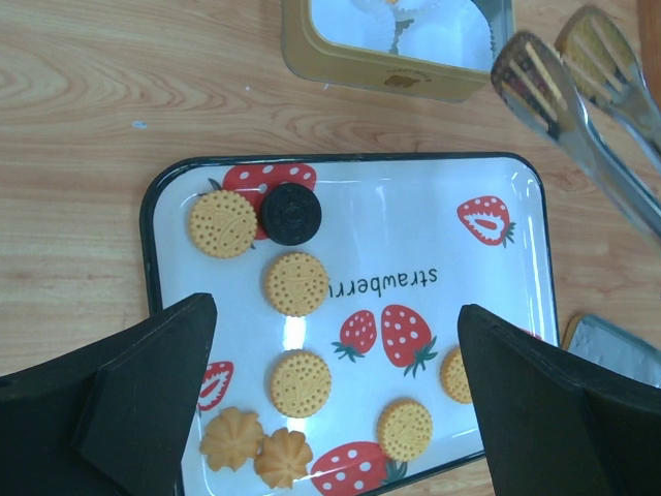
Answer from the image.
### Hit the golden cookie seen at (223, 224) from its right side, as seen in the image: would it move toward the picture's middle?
No

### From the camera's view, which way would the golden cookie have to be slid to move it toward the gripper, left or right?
Right

